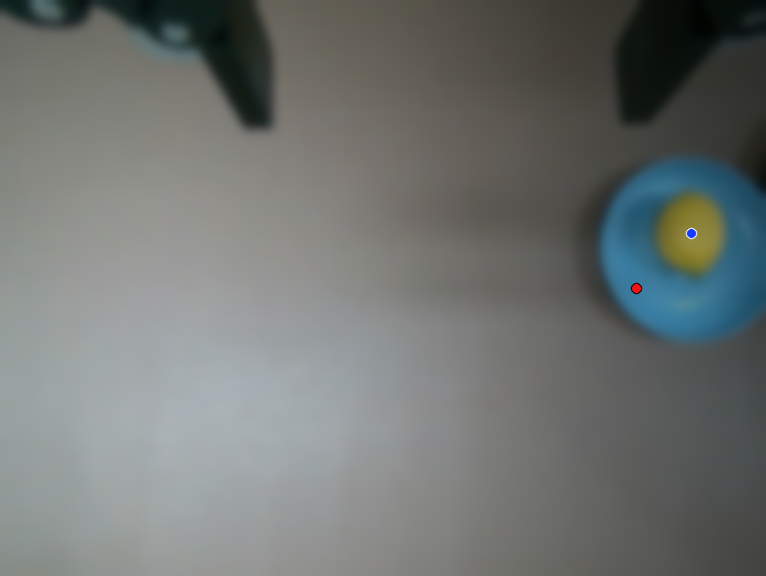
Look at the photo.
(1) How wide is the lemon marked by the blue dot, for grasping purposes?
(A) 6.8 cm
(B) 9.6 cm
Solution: (A) 6.8 cm
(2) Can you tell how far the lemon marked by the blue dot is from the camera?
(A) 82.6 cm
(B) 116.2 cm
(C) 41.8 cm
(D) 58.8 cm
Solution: (D) 58.8 cm
